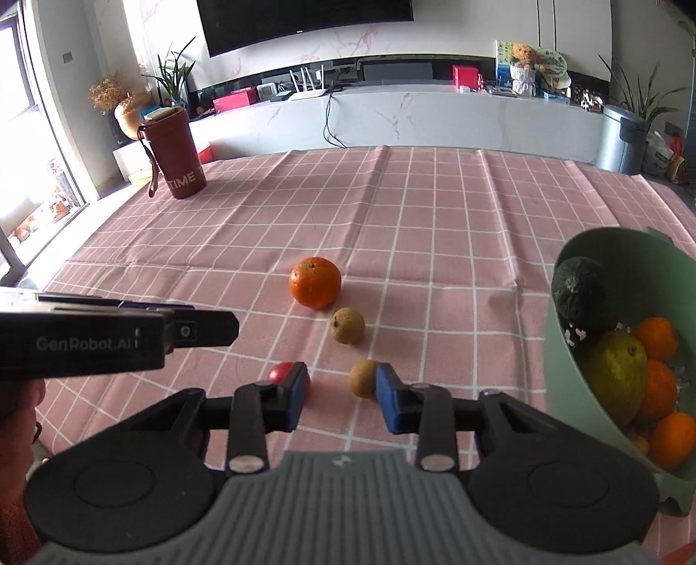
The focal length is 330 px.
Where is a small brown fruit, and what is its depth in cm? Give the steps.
Position in the image: (346, 320)
Opposite edges: (348, 307), (348, 343)
Size in the image = 343 − 307 = 36 px
True size ≈ 2.6 cm
Depth = focal length × true size / size in the image = 330 × 2.6 / 36 = 23.8 cm
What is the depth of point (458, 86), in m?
1.385
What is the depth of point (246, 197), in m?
0.459
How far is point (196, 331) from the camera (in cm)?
14.2
